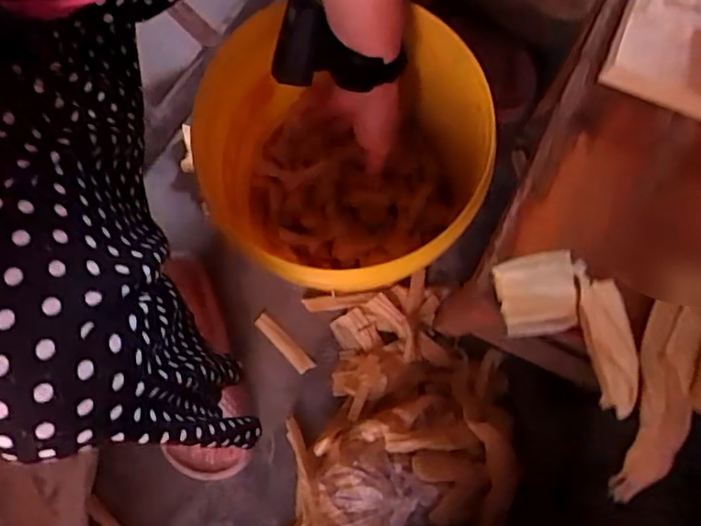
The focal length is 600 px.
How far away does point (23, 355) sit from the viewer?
9.81 inches

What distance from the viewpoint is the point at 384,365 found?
2.212 feet

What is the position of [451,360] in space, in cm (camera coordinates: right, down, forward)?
(11.6, 11.1, 68.8)

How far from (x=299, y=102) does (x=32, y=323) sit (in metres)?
0.468

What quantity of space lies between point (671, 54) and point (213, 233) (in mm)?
542

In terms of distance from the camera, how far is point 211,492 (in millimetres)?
682

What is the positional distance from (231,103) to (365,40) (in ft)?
0.548

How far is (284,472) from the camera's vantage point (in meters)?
0.687

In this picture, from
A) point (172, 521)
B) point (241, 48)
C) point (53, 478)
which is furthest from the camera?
point (172, 521)

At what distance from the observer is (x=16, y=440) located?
0.258m

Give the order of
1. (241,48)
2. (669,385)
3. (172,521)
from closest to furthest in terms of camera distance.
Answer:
(669,385)
(241,48)
(172,521)

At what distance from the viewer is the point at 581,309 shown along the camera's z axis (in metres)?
0.283

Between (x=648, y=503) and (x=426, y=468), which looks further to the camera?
(x=426, y=468)

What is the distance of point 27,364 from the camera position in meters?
0.249

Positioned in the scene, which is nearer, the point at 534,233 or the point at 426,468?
the point at 534,233

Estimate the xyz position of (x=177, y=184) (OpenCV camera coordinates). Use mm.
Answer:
(-213, -97, 740)

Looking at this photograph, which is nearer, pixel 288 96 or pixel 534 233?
pixel 534 233

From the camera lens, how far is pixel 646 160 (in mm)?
299

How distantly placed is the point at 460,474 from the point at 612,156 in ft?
1.342

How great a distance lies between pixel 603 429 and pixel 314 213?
1.186 ft

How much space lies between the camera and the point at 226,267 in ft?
2.367

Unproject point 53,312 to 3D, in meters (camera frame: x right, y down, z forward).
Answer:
(-0.127, 0.021, 0.258)

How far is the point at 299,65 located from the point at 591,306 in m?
0.317
